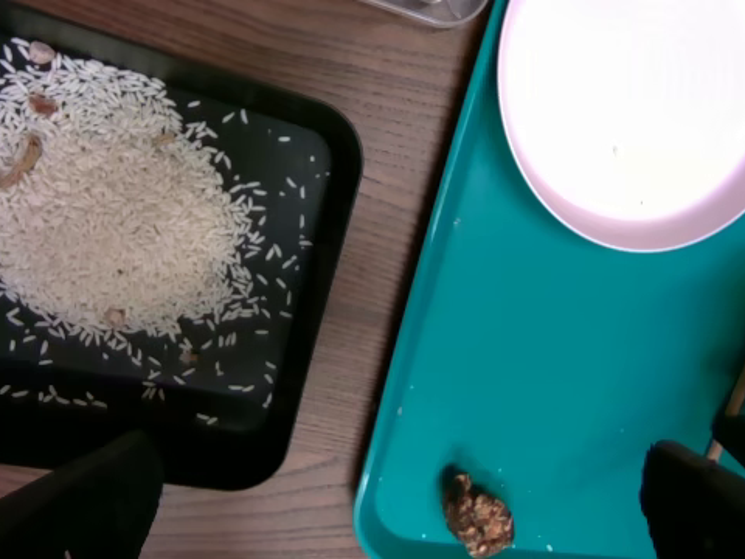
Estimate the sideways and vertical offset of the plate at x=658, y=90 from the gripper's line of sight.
Adjust 14.2 centimetres to the right and 4.4 centimetres up.
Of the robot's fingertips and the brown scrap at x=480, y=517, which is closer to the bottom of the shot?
The brown scrap at x=480, y=517 is closer to the bottom edge than the robot's fingertips.
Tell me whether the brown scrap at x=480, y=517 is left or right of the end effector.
right
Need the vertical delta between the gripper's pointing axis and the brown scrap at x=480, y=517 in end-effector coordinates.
Just 17.8 centimetres down.
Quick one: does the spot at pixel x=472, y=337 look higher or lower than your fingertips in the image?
The spot at pixel x=472, y=337 is higher in the image.
